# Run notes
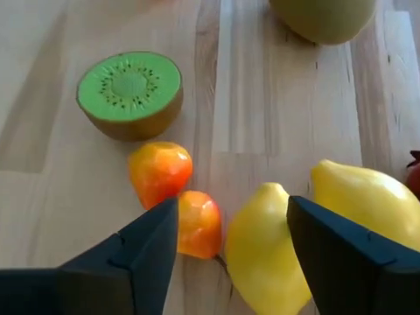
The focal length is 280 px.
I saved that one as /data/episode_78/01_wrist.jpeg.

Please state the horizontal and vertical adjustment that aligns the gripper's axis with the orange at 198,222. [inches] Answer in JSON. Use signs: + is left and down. {"left_in": 0.6, "down_in": 0.7}
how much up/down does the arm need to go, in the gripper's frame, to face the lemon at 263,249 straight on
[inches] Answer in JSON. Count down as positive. {"down_in": 0.8}
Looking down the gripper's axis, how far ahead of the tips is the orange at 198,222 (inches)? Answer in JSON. {"estimate_in": 0.5}
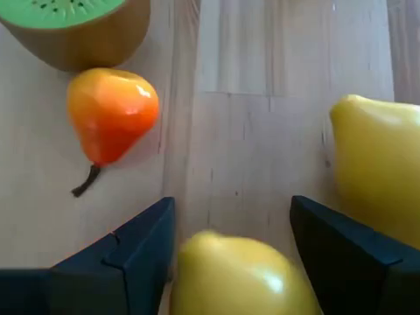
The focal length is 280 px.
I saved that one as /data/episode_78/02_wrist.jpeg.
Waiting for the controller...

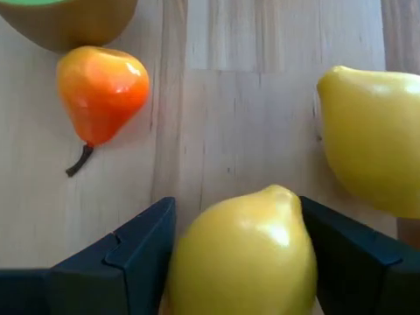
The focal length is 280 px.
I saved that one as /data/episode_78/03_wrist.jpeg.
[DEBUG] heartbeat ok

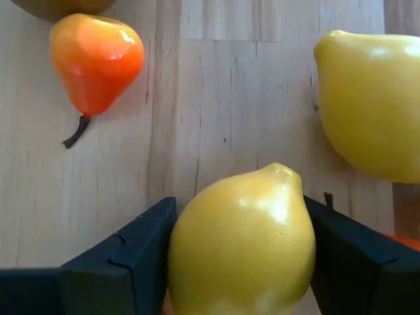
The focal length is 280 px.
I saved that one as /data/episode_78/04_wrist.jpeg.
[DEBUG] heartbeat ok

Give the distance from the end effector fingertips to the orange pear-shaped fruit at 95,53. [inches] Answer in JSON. {"estimate_in": 2.9}
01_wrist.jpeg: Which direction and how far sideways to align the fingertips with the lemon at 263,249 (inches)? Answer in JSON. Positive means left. {"left_in": -0.4}
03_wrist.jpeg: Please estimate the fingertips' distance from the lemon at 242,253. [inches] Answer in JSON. {"estimate_in": 1.5}
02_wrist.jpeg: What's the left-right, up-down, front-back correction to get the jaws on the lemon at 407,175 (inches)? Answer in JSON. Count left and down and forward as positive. {"left_in": -1.8, "down_in": -0.9, "forward_in": -0.9}
